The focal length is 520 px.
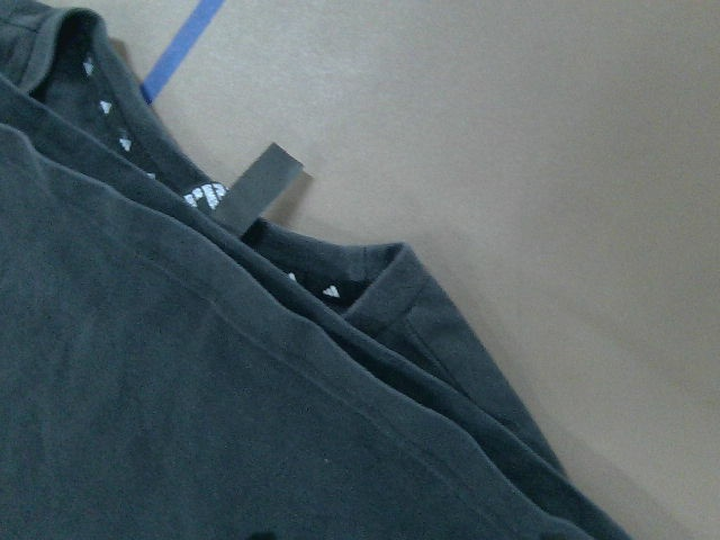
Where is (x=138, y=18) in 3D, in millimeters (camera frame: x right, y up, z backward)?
(-102, 115, -238)

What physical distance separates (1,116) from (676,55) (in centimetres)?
28.9

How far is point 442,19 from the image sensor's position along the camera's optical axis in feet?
0.685

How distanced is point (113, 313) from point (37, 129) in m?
0.095

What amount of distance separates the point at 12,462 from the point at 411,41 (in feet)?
0.819

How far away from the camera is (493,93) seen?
0.665 feet

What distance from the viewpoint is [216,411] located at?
0.684ft

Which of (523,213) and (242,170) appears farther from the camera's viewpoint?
(242,170)

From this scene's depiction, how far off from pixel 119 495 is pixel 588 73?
252mm

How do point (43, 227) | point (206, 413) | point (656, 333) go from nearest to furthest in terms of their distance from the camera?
point (656, 333), point (206, 413), point (43, 227)

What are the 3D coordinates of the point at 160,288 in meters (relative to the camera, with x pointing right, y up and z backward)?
(-0.085, -0.009, -0.219)

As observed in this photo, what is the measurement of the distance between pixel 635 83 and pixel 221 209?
169 mm

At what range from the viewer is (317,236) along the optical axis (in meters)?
0.213

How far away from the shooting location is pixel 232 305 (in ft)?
0.683

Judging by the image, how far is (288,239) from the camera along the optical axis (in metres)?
0.210

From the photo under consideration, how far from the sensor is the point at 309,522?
7.66 inches

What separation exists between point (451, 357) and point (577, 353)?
46 mm

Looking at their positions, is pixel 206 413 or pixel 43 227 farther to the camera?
pixel 43 227

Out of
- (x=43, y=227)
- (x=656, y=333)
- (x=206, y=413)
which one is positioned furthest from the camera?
(x=43, y=227)

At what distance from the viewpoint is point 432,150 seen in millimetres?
206

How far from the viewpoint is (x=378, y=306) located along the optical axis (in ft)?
0.650

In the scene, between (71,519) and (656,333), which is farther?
(71,519)

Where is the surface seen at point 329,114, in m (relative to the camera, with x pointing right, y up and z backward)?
(-0.013, 0.064, -0.216)
